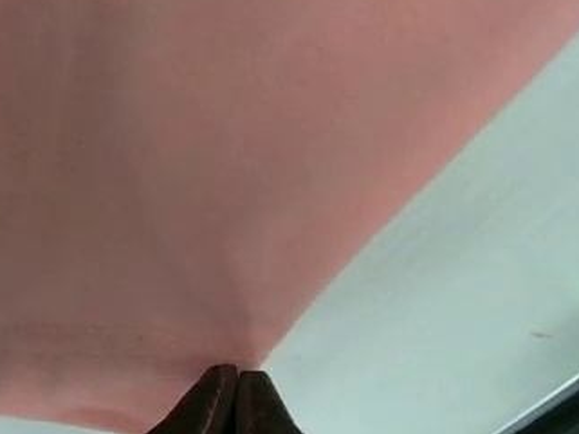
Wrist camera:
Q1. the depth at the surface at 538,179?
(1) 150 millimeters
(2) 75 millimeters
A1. 1

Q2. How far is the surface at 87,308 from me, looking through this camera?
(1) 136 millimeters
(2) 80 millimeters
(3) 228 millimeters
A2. 1

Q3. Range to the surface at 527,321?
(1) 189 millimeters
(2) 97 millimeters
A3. 1

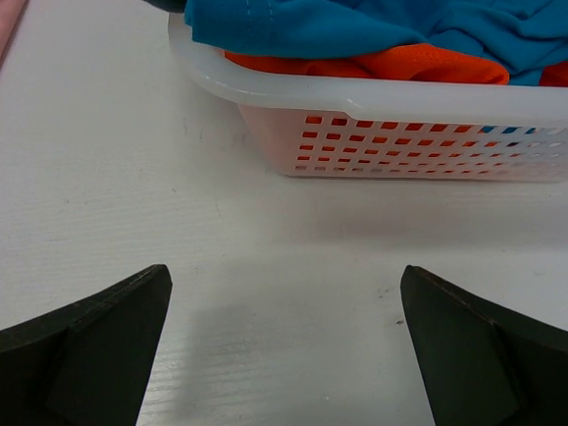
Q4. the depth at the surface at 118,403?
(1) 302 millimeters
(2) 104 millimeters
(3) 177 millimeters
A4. 2

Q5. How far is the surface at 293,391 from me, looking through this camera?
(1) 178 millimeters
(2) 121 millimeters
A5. 1

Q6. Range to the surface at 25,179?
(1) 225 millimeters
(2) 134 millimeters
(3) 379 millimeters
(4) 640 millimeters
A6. 1

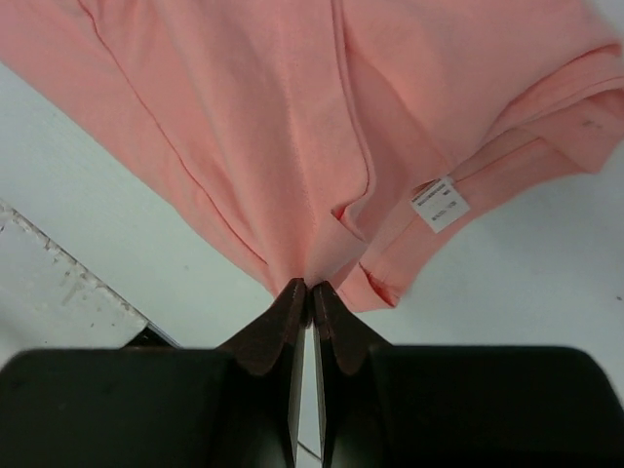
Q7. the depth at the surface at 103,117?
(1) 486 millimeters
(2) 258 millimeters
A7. 2

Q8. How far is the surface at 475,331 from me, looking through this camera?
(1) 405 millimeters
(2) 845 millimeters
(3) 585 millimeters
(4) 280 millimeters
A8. 4

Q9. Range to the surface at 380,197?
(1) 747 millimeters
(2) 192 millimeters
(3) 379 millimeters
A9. 2

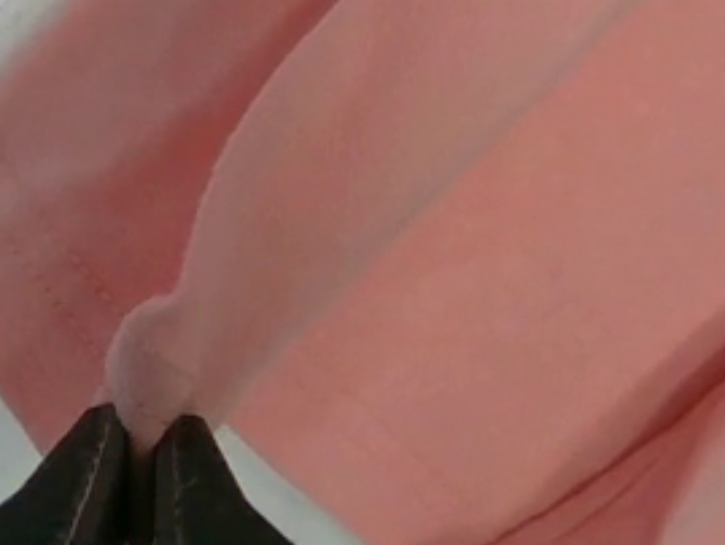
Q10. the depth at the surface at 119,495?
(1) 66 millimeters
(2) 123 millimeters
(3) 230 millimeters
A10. 2

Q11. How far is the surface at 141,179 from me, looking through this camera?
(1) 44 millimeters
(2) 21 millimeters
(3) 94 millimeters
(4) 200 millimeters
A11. 4

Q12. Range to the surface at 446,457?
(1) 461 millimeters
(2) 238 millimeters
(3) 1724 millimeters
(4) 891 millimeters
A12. 2

